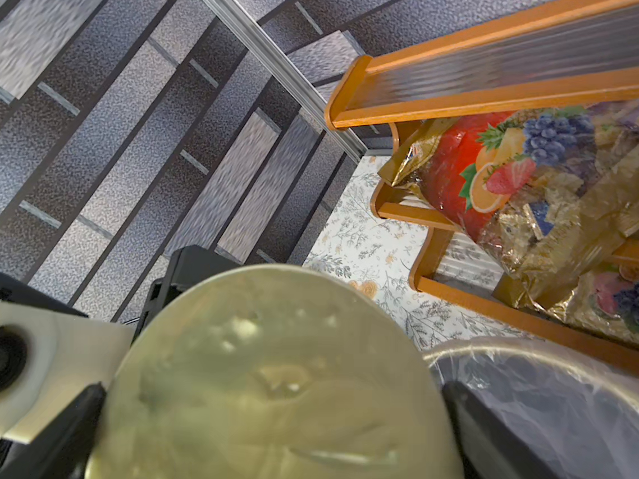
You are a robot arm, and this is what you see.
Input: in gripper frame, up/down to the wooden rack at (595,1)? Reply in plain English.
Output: Viewed through the wrist-mounted camera, the wooden rack at (595,1) is displaced vertically from the gripper's boresight by 80 mm up.
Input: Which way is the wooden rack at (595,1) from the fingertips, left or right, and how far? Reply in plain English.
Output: The sideways correction needed to align the end effector with the wooden rack at (595,1) is 246 mm to the right.
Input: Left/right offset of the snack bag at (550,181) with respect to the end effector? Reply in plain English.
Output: The TCP must translate sideways to align with the snack bag at (550,181), by 244 mm to the right.
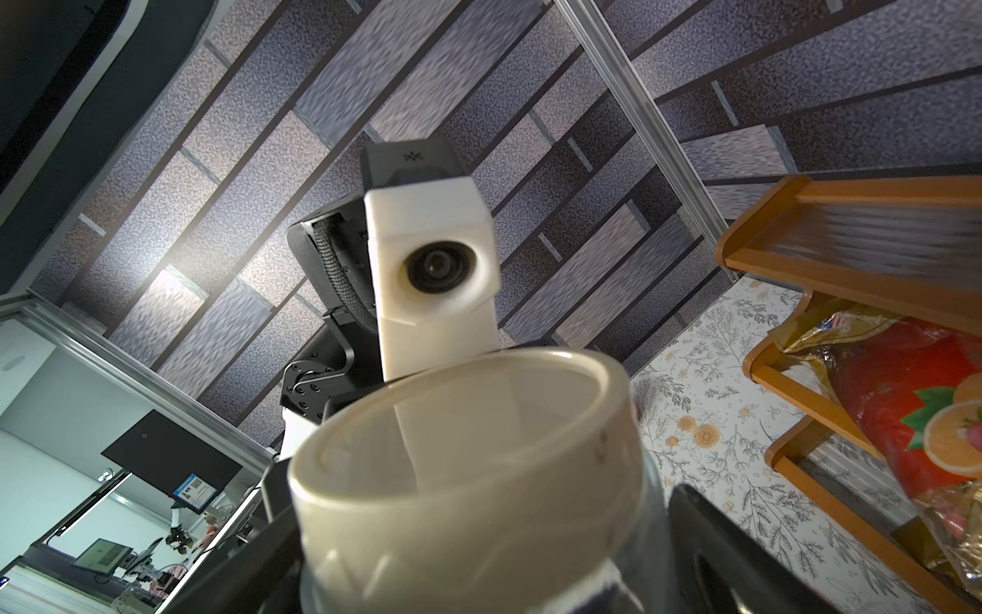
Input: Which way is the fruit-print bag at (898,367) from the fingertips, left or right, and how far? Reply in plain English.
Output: The sideways correction needed to align the end effector with the fruit-print bag is 311 mm to the right.
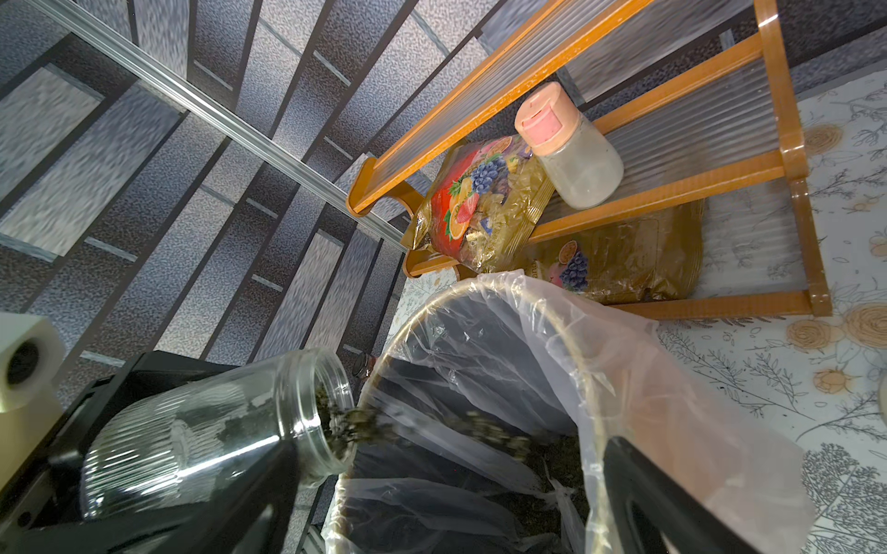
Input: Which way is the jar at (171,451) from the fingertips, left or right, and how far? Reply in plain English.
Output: The sideways correction needed to align the end effector with the jar at (171,451) is 137 mm to the left.
